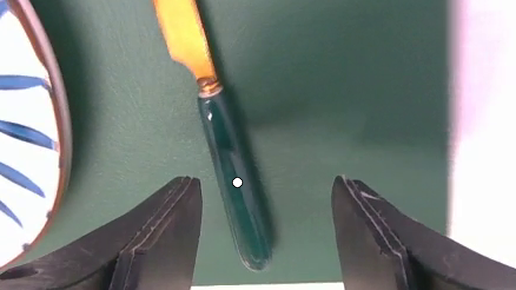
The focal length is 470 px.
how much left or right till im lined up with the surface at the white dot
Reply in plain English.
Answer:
The lateral offset of the surface at the white dot from the gripper fingertips is 0.9 cm to the left.
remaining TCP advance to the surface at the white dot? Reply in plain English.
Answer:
Ignoring sideways offset, the surface at the white dot is ahead of the fingertips along the tool axis by 1.3 cm.
